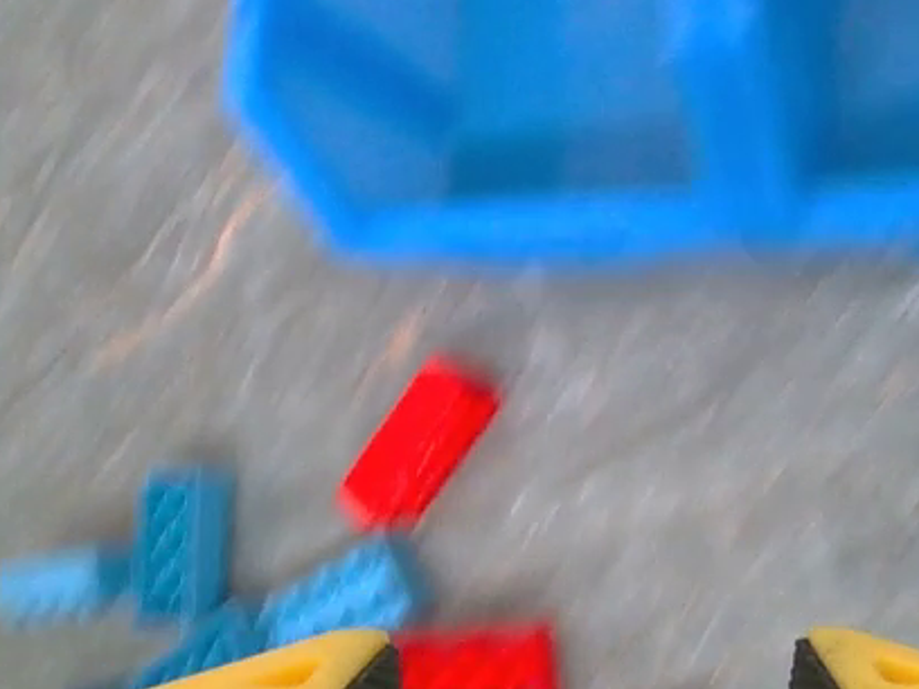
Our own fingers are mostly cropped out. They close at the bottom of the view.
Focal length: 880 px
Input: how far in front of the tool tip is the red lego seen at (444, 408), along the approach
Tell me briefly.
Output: Approximately 0.204 metres.
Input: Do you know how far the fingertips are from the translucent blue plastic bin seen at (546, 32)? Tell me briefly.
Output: 0.303 metres away.
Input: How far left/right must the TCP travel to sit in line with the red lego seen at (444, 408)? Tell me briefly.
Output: 0.054 metres left, approximately.
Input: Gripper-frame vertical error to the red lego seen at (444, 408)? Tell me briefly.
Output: It's 0.090 metres down.
